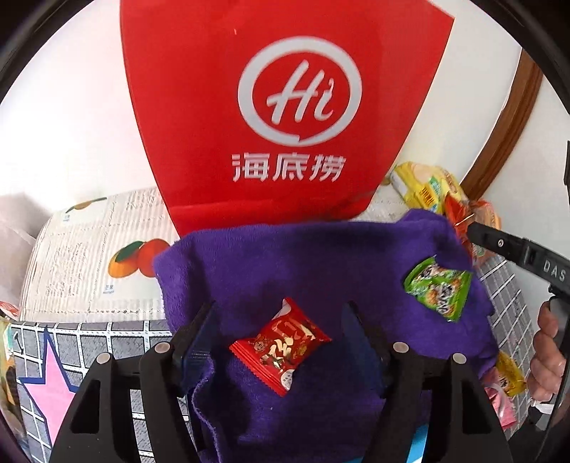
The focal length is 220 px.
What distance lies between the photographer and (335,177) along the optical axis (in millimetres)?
188

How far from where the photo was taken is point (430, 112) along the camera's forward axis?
0.838 feet

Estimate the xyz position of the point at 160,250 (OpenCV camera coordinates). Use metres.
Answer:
(-0.133, 0.003, 0.215)

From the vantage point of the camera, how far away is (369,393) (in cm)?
15.1

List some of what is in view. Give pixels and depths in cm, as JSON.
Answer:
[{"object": "purple towel", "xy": [303, 264], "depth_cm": 21.0}, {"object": "small red snack packet", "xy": [281, 346], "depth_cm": 15.2}, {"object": "tall red paper bag", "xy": [285, 118], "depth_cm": 13.0}]

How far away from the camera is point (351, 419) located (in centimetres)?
13.6

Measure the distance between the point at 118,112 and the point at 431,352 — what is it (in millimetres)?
444

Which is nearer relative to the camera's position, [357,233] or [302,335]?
[302,335]

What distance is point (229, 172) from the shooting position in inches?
6.51

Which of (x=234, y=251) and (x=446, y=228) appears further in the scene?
(x=446, y=228)

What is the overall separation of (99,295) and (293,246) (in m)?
0.216

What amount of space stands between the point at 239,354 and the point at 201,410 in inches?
2.15

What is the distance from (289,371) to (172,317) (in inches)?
3.77

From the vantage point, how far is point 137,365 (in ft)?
0.207

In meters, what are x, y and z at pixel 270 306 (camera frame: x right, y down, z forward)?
(-0.010, 0.053, 0.189)

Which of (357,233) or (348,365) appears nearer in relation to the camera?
(348,365)

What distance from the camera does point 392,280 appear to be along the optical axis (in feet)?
0.714

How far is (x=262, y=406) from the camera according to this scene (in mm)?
140
